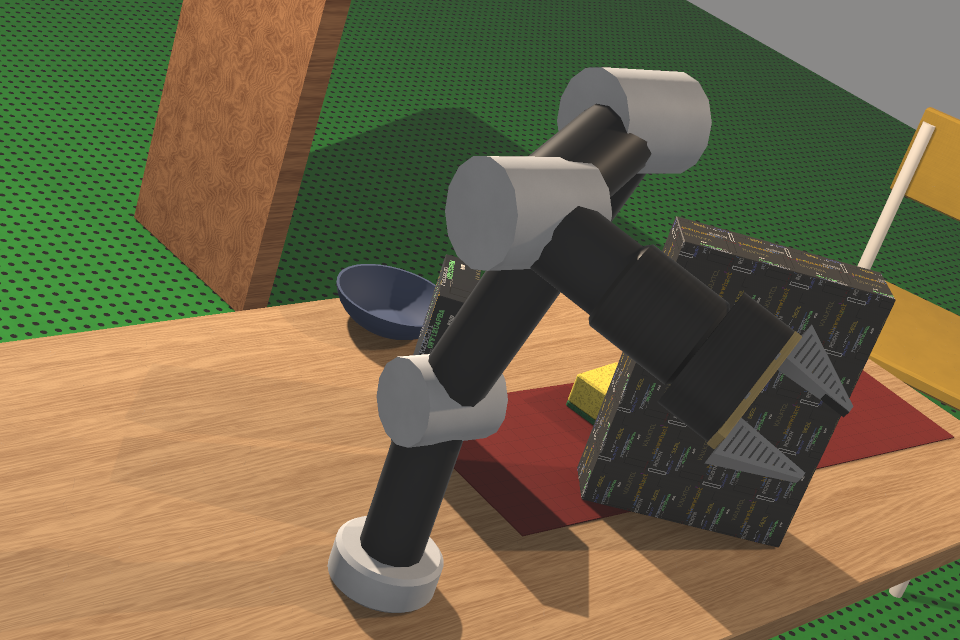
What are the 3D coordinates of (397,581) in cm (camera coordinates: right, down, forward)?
(-6.6, 20.9, 130.4)

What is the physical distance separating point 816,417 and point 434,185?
304.9cm

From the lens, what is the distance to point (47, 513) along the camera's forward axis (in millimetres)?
1300

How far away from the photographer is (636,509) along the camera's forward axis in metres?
1.565

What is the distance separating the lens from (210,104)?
11.545ft

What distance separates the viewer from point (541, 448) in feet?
5.315

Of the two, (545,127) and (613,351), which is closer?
(613,351)

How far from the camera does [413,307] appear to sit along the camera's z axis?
178.5 centimetres

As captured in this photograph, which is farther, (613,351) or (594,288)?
(613,351)

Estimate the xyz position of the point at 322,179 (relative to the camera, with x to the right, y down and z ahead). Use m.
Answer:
(-0.416, -0.371, 4.308)

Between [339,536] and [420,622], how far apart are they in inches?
3.79

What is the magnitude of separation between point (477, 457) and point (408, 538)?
272 millimetres

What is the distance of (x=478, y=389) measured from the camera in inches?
48.60

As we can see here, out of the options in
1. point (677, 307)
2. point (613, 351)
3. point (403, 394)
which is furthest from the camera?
point (613, 351)

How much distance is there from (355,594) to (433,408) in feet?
0.617

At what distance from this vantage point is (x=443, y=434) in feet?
4.095

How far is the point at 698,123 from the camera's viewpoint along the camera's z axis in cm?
108.2

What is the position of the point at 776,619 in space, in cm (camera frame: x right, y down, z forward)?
(27.0, 27.3, 148.6)

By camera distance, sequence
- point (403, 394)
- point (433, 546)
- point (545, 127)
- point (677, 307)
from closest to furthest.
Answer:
point (677, 307) < point (403, 394) < point (433, 546) < point (545, 127)

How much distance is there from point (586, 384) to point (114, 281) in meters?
2.026

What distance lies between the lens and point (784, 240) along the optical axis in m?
4.953

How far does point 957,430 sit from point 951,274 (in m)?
3.321

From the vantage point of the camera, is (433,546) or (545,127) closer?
(433,546)
